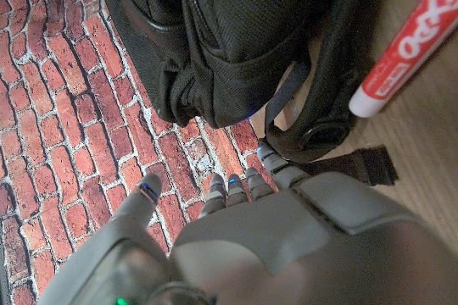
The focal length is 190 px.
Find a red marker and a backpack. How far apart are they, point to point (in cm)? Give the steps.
Red marker: pixel (404, 55), depth ~ 9.3 cm
Backpack: pixel (237, 58), depth ~ 10.6 cm
Gap across the image ~ 8.1 cm
Depth gap = 10.6 - 9.3 = 1.3 cm
Total distance = sqrt(gap across the image**2 + depth gap**2) = sqrt(8.1**2 + 1.3**2) = 8.2 cm
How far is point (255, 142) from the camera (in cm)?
53.0
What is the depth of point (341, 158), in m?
0.188
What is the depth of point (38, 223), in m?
0.572
